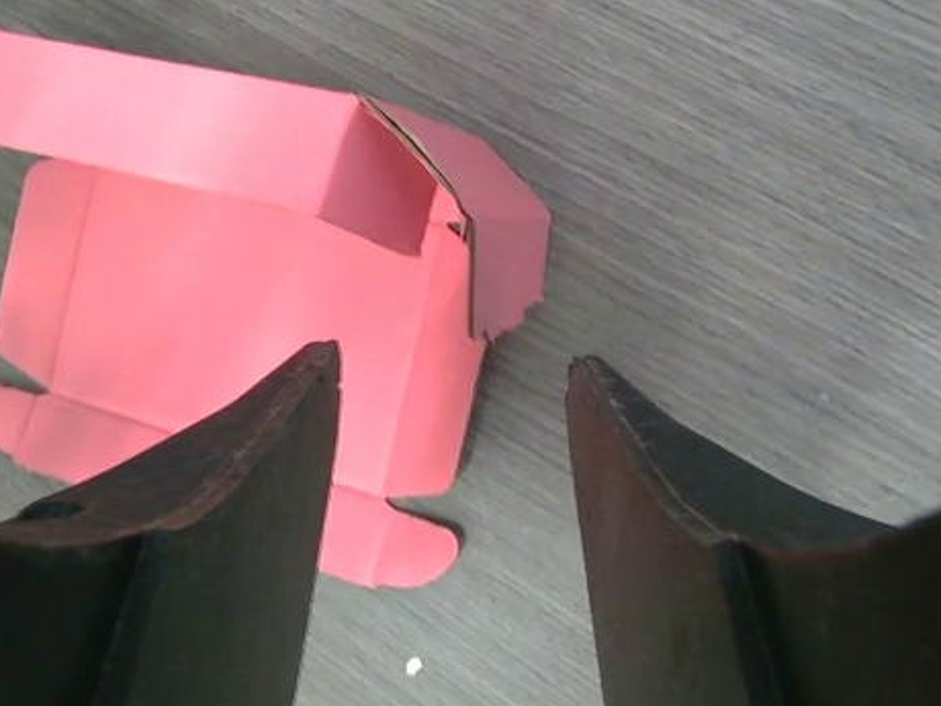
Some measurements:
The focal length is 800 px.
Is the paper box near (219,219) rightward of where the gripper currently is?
No.

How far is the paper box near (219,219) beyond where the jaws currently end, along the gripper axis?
8.4 cm.

